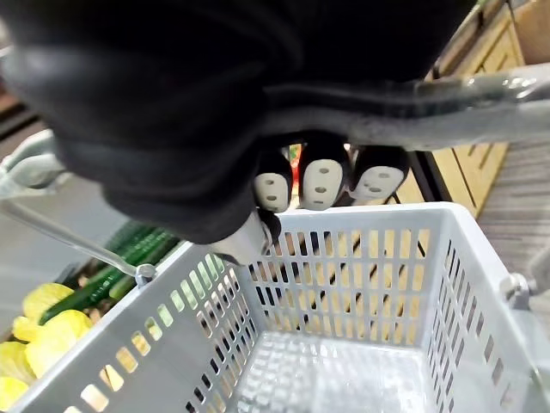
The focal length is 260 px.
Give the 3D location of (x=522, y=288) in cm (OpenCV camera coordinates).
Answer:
(11.3, 3.2, 11.3)

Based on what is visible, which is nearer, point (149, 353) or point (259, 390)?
point (149, 353)

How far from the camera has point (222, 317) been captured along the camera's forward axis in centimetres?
30.2

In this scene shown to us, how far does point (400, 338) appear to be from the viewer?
302mm

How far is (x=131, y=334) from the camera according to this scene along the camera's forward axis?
20.2 cm

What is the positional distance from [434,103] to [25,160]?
117 millimetres

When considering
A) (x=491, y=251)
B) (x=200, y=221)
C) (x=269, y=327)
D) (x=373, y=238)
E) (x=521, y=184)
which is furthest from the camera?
(x=521, y=184)

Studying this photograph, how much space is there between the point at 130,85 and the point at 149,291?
21.4cm

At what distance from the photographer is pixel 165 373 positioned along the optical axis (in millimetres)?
226

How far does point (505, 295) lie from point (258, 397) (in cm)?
28.0

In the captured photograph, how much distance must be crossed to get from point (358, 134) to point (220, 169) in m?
0.040

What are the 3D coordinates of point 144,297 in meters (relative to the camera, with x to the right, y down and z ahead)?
(-0.104, 0.068, 0.218)

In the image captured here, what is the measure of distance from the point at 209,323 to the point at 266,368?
4.96 inches

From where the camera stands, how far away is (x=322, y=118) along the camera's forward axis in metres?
0.070

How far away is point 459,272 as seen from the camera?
0.649ft

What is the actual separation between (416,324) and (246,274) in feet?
0.664

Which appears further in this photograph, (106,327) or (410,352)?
(410,352)

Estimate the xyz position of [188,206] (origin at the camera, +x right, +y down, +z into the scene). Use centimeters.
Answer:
(-2.0, -0.2, 6.6)

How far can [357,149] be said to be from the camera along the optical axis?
0.089 meters

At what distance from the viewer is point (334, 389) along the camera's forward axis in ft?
0.961

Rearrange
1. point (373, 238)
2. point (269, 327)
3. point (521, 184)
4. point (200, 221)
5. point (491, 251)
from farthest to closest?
1. point (521, 184)
2. point (269, 327)
3. point (373, 238)
4. point (491, 251)
5. point (200, 221)

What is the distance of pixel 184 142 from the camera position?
0.054 meters

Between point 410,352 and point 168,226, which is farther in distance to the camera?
point 410,352
